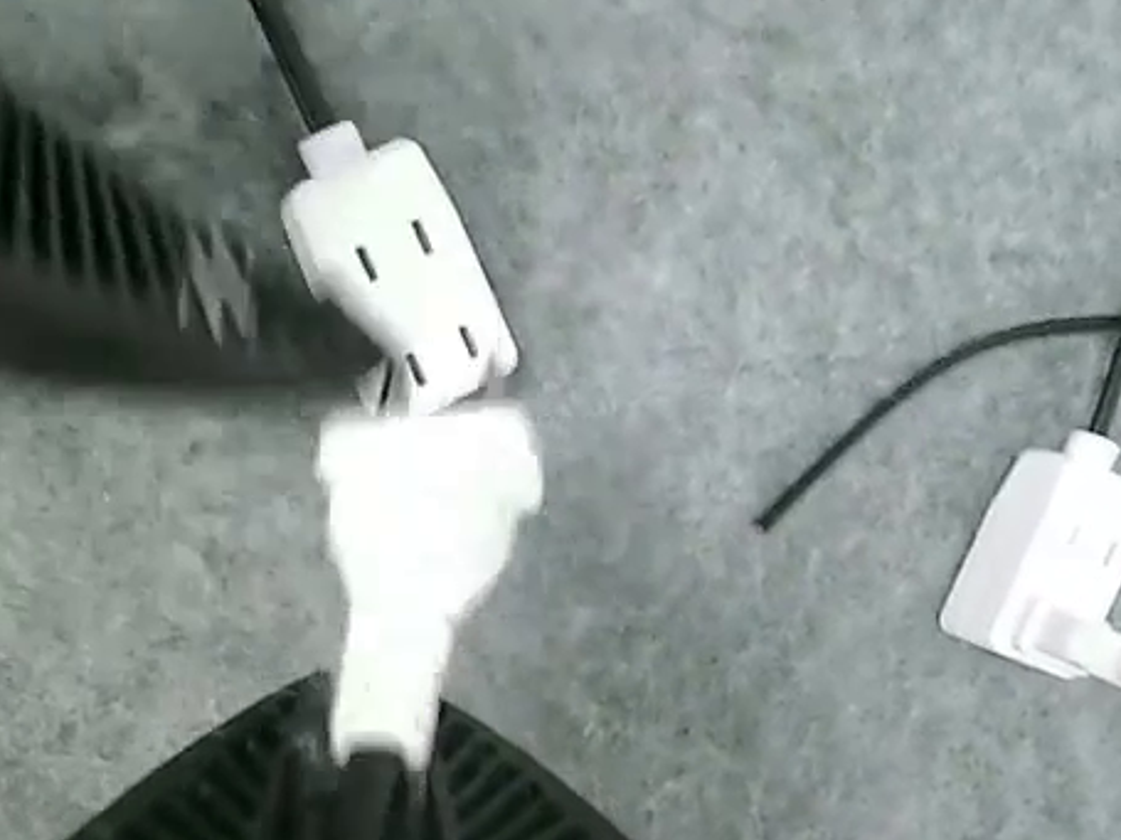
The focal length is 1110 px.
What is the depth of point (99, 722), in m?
0.221
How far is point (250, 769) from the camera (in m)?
0.113
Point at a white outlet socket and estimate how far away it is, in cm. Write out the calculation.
Pixel: (400, 274)
Opposite edges: (322, 128), (458, 399)
Span in pixels = √((458 − 322)² + (399 − 128)²) = 303 px
Actual span ≈ 5.5 cm
Depth = focal length × actual span / span in pixels = 1110 × 5.5 / 303 = 20.1 cm
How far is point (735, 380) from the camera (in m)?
0.241
